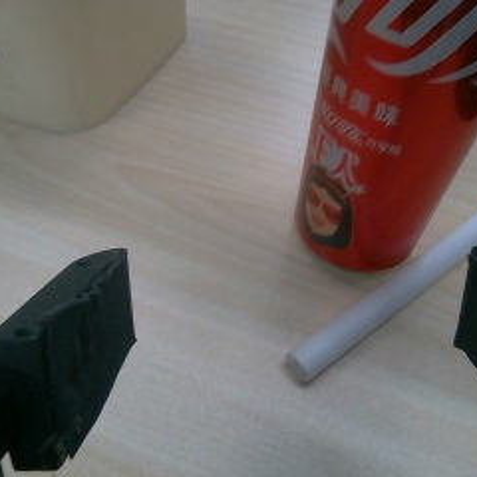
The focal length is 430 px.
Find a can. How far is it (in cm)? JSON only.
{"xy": [402, 128], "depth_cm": 12.6}
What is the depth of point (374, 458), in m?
0.15
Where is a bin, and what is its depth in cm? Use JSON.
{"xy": [34, 50], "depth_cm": 19.6}
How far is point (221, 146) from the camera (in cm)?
23.6
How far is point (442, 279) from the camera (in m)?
0.19
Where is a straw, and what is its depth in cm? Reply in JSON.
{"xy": [450, 255], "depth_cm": 19.2}
